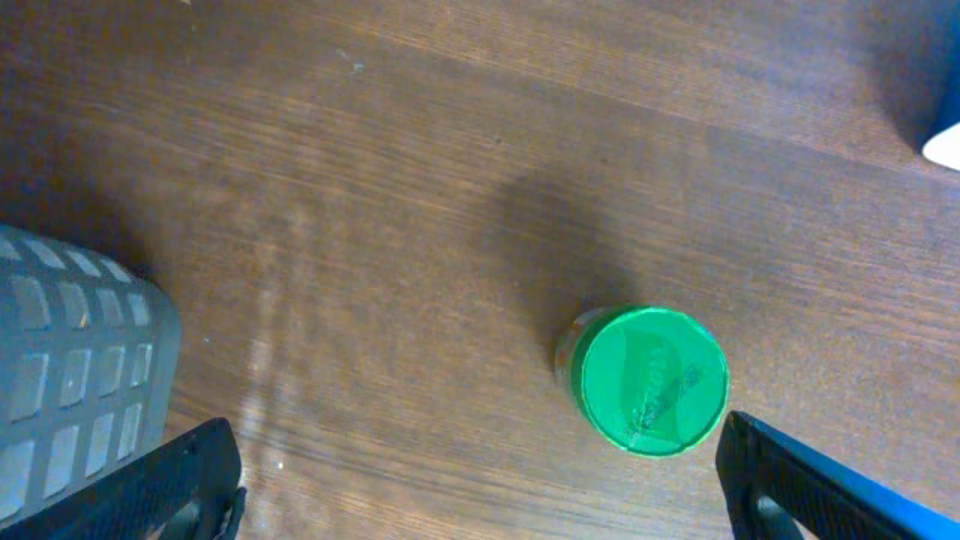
Question: Check whether the grey basket at [87, 320] lies right of the TCP.
a) No
b) Yes
Answer: a

Question: How far must the jaws travel forward to reach the level of the grey basket at [87, 320]?
a) 17.9 cm
b) 4.0 cm
c) 6.6 cm
d) 10.9 cm
Answer: d

